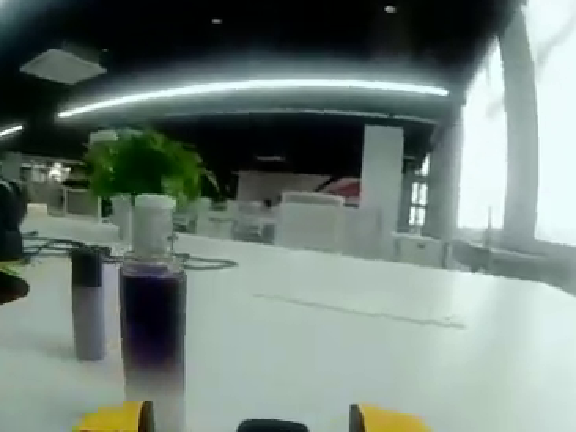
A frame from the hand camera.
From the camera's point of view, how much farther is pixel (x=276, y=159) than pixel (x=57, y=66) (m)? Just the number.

1.915

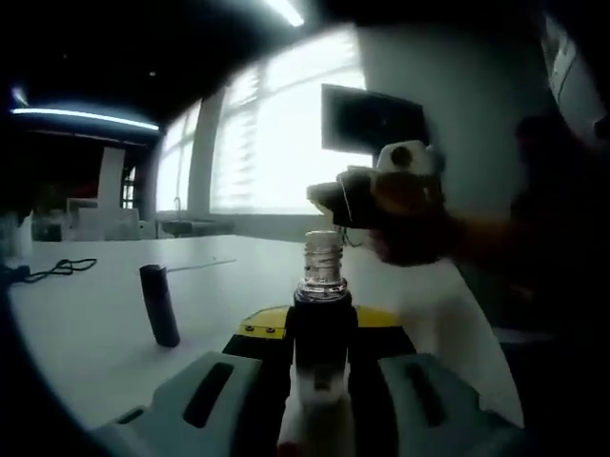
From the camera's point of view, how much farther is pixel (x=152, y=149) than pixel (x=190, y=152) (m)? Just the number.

0.832

